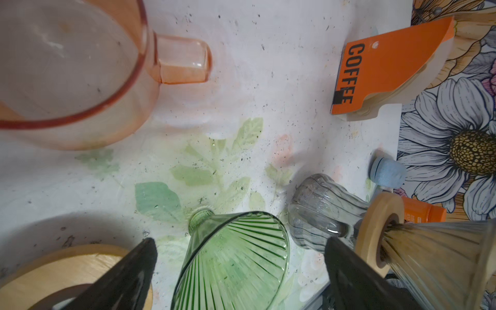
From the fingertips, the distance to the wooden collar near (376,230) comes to 16.1 centimeters.
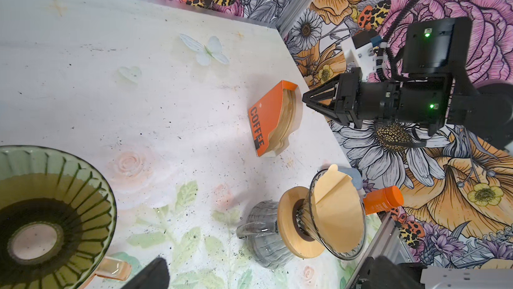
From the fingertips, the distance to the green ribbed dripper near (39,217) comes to 20.7 centimeters.
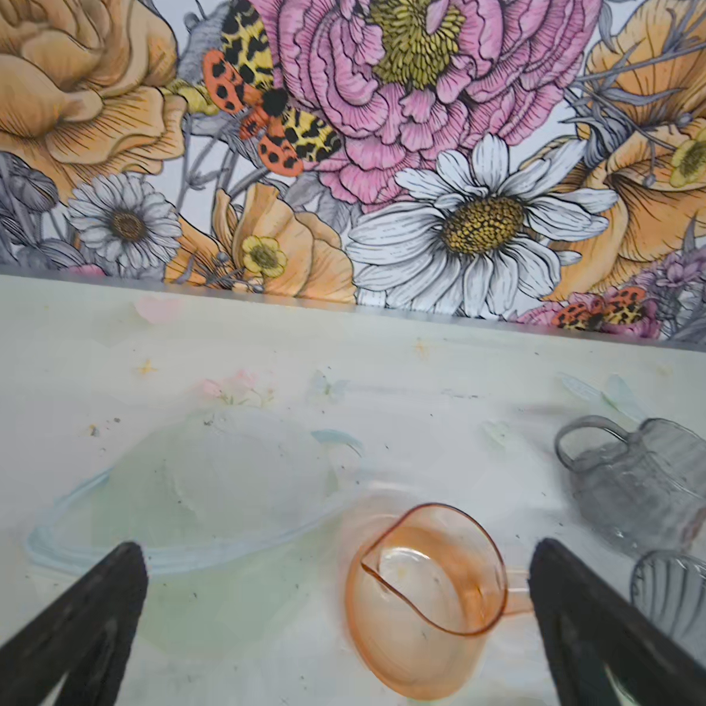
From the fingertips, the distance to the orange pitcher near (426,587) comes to 27.0 centimeters.
